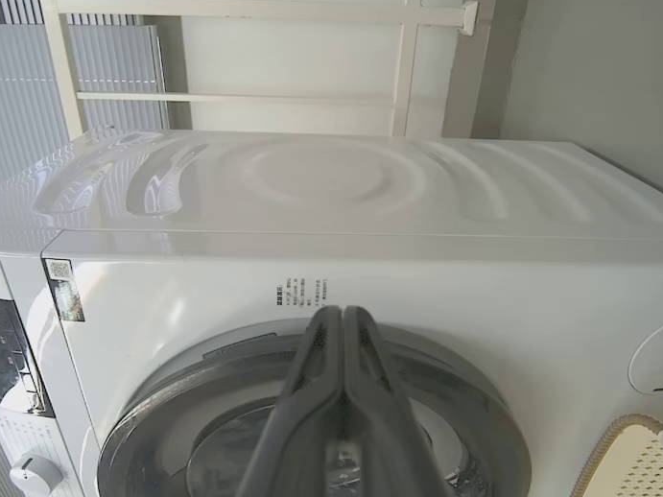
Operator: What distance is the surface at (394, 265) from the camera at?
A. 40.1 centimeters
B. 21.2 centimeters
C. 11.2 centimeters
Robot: A
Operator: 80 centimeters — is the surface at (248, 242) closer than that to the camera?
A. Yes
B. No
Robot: A
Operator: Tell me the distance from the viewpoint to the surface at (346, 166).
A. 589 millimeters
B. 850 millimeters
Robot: A
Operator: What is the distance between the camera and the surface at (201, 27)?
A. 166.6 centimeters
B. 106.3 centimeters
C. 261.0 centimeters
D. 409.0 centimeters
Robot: B
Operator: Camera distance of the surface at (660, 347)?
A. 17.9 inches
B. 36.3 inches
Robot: A
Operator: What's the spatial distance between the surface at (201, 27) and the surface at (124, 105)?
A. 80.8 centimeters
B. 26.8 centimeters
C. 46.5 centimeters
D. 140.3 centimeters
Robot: B
